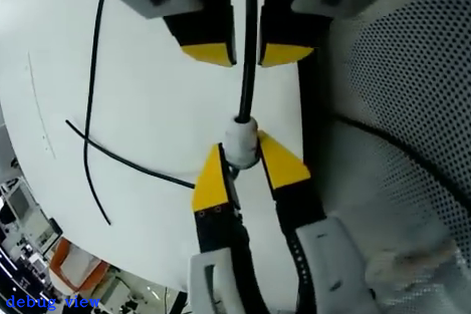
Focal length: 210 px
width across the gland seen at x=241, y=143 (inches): 0.8
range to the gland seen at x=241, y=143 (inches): 4.7
